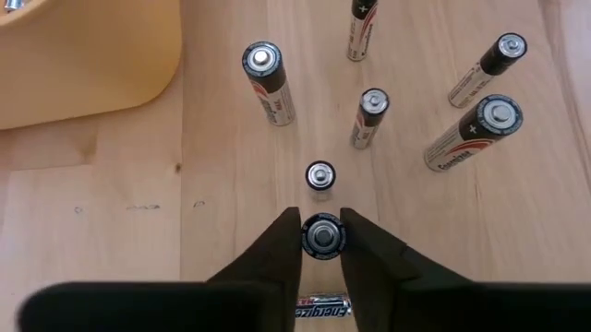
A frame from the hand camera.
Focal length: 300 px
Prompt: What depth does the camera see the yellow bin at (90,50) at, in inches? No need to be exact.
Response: 4 inches.

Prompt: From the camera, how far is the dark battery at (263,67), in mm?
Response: 101 millimetres.

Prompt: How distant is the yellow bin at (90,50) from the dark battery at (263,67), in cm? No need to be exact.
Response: 6 centimetres.

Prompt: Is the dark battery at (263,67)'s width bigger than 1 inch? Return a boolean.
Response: False

